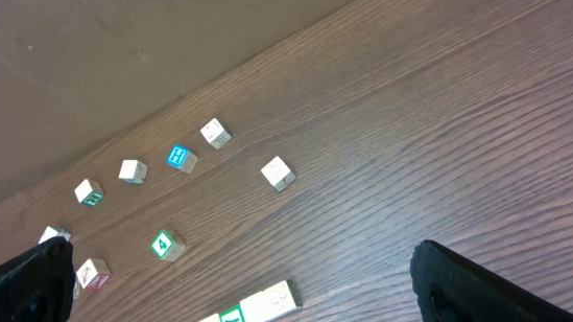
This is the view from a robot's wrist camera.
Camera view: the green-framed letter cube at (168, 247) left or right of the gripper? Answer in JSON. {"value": "left"}
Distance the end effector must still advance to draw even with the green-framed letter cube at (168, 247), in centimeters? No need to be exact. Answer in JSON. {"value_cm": 27}
